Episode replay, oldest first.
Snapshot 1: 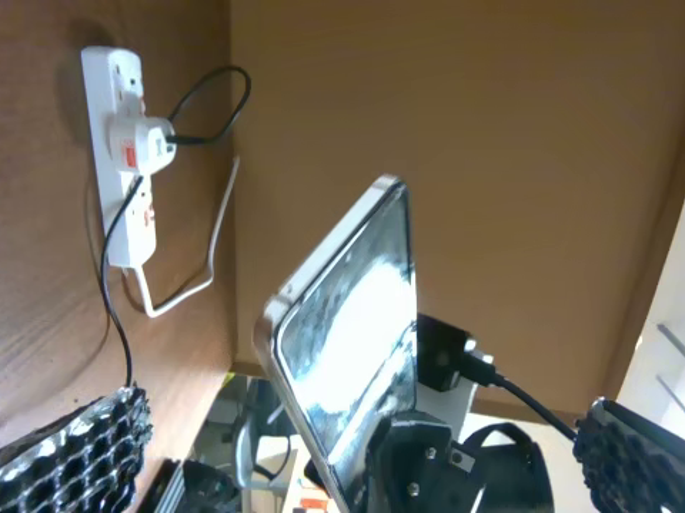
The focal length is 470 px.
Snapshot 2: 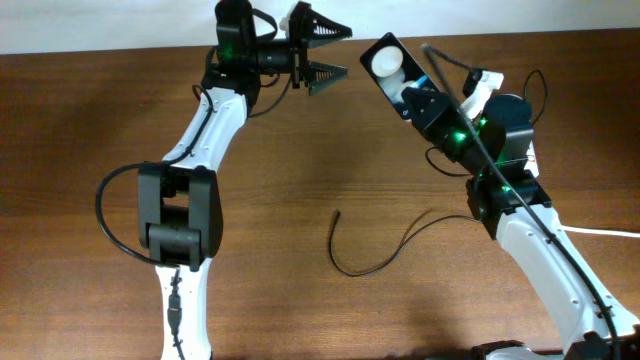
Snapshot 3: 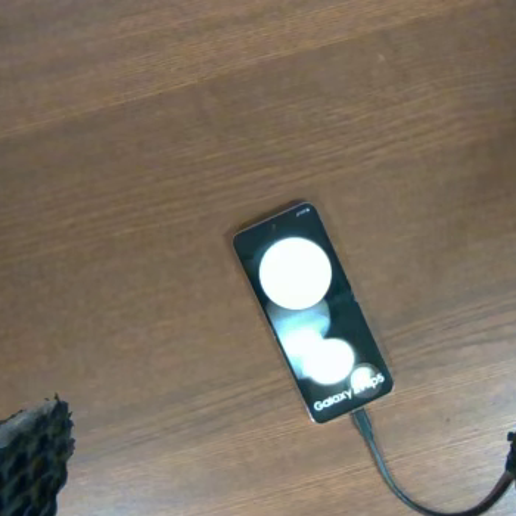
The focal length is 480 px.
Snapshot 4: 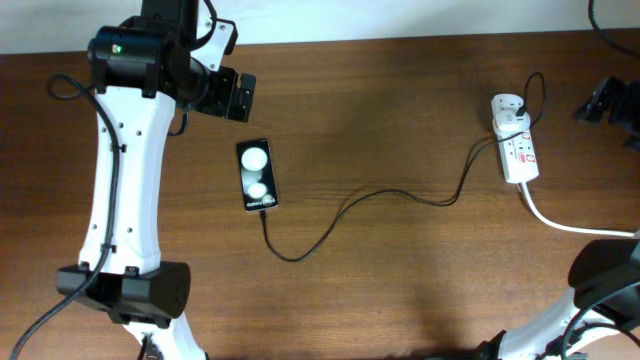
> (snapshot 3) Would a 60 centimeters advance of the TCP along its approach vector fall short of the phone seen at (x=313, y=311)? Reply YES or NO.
NO
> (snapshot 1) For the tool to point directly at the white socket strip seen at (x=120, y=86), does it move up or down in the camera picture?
Up
